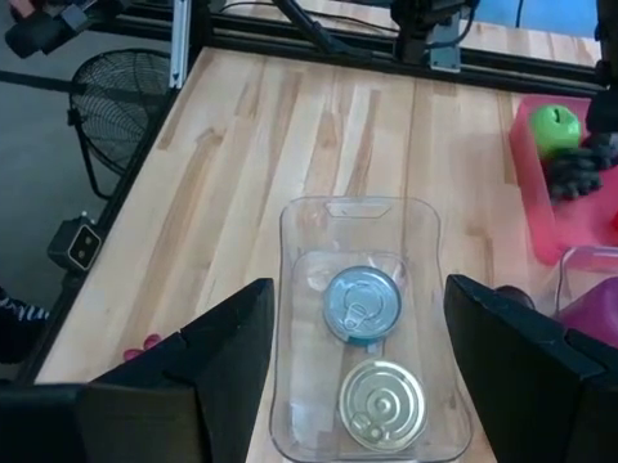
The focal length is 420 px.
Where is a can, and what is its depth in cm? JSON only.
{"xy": [380, 392], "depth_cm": 40.5}
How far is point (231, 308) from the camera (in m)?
0.09
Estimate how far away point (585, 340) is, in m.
0.07
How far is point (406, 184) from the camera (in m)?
0.60
